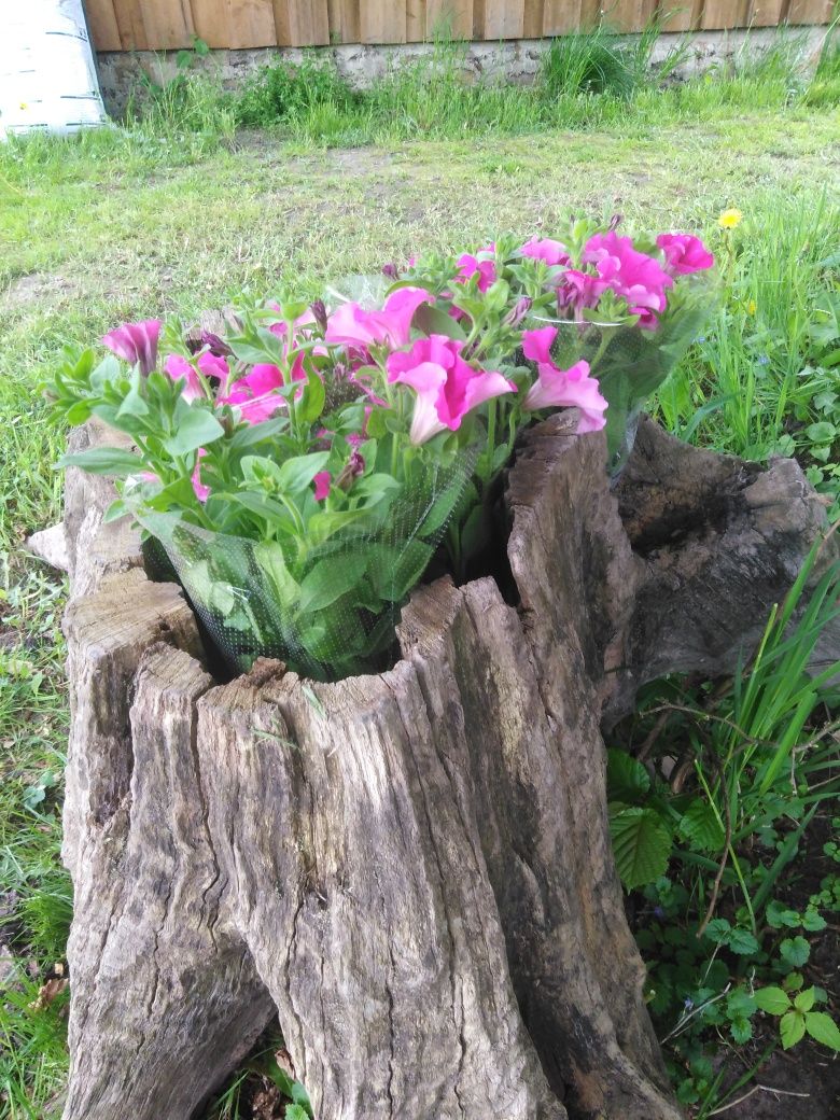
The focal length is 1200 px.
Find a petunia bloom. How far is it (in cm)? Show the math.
Position in the image: (443, 385)
Edges: (388, 363), (514, 392)
Size in pixels = √((514 − 388)² + (392 − 363)²) = 129 px
True size ≈ 7.0 cm
Distance = focal length × true size / size in pixels = 1200 × 7.0 / 129 = 65.1 cm
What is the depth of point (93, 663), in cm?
70.1
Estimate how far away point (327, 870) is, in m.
0.690
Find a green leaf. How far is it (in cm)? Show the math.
Position in the image: (105, 461)
Edges: (59, 459), (141, 464)
Size in pixels = √((141 − 59)² + (464 − 459)²) = 82 px
True size ≈ 4.6 cm
Distance = focal length × true size / size in pixels = 1200 × 4.6 / 82 = 67.3 cm
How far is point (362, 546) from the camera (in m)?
0.685
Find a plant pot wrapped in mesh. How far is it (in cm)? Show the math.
Position in the image: (313, 577)
Edges: (199, 614), (442, 533)
Size in pixels = √((442 − 199)² + (614 − 533)²) = 256 px
True size ≈ 15.0 cm
Distance = focal length × true size / size in pixels = 1200 × 15.0 / 256 = 70.3 cm
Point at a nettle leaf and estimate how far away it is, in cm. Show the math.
Position in the image: (640, 845)
Edges: (637, 807), (642, 885)
Size in pixels = √((642 − 637)² + (885 − 807)²) = 78 px
True size ≈ 6.1 cm
Distance = focal length × true size / size in pixels = 1200 × 6.1 / 78 = 93.8 cm
